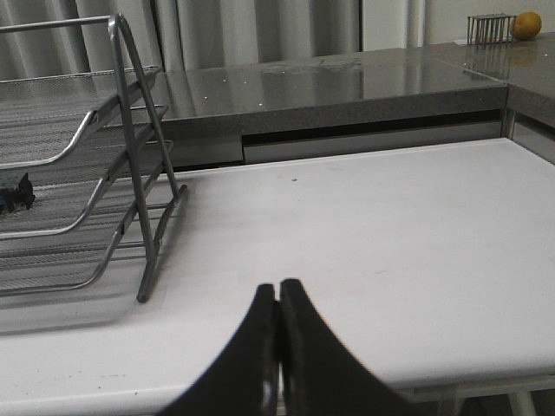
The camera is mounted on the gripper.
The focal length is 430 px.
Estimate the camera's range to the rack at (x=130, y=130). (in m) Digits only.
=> 0.445
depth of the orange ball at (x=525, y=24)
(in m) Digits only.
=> 1.158
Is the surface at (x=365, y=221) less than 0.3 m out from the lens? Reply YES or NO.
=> NO
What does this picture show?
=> It shows a mostly empty white table with a dark wire rack on the left, a dark glossy counter behind it, and my gripper at the bottom edge.
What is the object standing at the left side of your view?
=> It is a dark metal rack with several wire shelves.
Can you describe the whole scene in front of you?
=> I see a white tabletop with a dark tiered metal rack standing on its left side. Behind it is a dark, shiny counter with a round orange-yellow object and a small rack-like item at the far right, and pale curtains hang in the background. The dark tips of my gripper show at the bottom of the view.
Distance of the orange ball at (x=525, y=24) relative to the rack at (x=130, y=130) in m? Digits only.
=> 1.158
